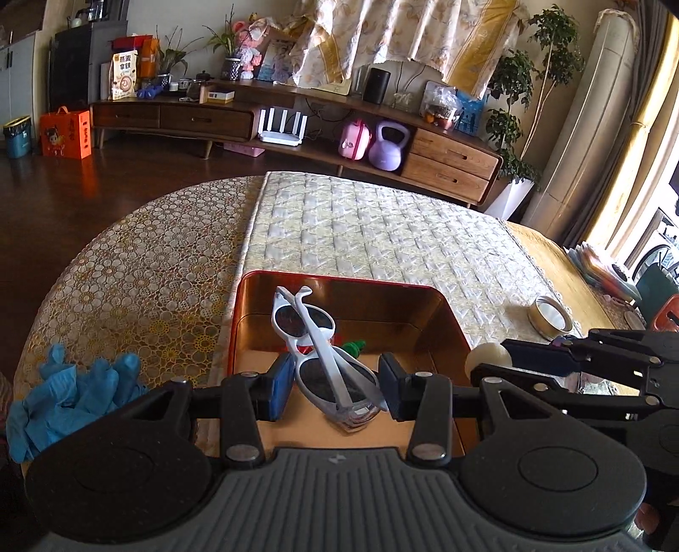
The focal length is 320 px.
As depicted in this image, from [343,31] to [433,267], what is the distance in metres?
1.576

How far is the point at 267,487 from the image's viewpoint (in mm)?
48

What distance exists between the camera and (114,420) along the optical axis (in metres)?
0.058

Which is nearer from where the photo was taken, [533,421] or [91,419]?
[533,421]

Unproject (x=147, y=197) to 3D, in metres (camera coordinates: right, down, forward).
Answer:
(-0.876, -0.396, 1.250)

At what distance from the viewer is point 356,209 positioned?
0.496m

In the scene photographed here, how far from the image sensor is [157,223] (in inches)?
14.47

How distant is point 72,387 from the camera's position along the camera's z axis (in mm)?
160

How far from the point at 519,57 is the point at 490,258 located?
5.006 feet

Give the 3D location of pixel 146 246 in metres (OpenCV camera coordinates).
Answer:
(-0.227, -0.043, 0.331)

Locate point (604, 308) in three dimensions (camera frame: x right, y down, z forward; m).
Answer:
(0.581, 0.055, 0.503)

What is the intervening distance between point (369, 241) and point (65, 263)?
3.694 feet

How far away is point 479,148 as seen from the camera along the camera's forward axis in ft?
4.847

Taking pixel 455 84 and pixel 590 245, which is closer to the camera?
pixel 590 245

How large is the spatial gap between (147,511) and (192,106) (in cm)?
182.6

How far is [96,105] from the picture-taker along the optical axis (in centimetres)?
131.3

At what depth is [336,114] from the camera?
67.44 inches

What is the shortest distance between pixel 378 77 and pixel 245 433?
6.138 ft

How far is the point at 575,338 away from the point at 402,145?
62.59 inches

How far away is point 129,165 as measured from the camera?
143.3cm

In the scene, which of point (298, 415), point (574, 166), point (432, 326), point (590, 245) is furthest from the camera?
point (574, 166)

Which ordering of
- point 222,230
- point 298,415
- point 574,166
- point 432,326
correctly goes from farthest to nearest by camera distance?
point 574,166 > point 222,230 > point 432,326 > point 298,415
